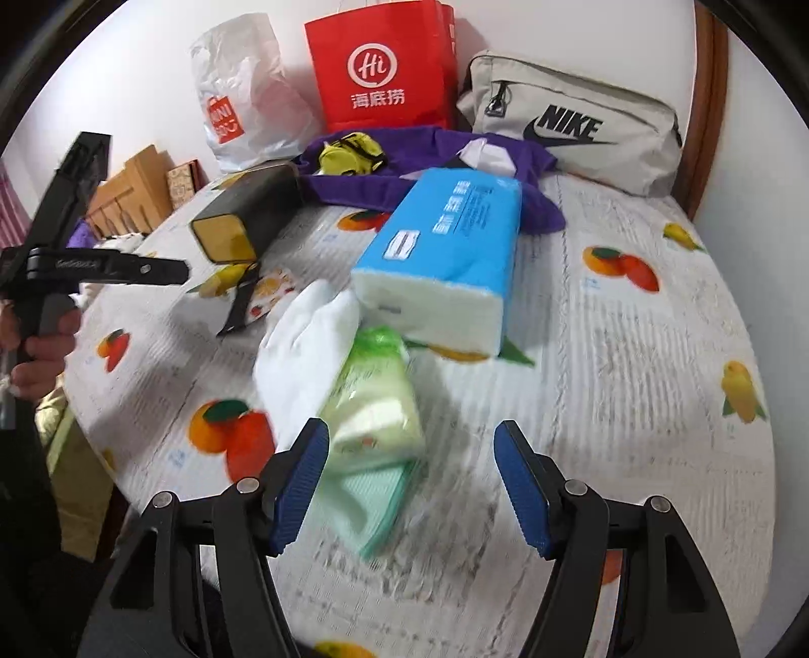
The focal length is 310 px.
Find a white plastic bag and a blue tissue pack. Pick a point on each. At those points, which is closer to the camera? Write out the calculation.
White plastic bag: pixel (257, 119), depth ≈ 39.1 cm
Blue tissue pack: pixel (434, 277), depth ≈ 16.0 cm
Comparison: 16.0 < 39.1
Closer: blue tissue pack
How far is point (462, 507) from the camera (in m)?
0.14
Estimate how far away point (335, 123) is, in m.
0.46
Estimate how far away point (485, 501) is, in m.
0.14
